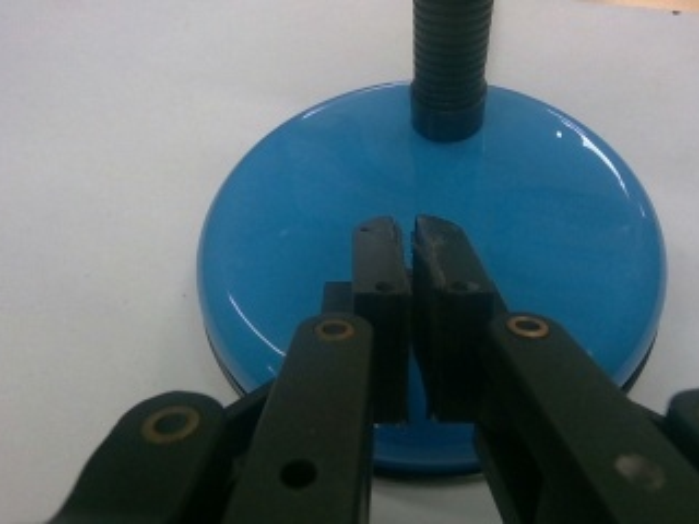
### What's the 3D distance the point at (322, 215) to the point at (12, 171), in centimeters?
Approximately 15.7cm.

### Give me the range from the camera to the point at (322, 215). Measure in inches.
That's 5.5in.

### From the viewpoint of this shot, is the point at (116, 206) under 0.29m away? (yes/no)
yes

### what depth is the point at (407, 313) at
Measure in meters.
It's about 0.078m away.

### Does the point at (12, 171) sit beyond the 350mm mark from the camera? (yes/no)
no

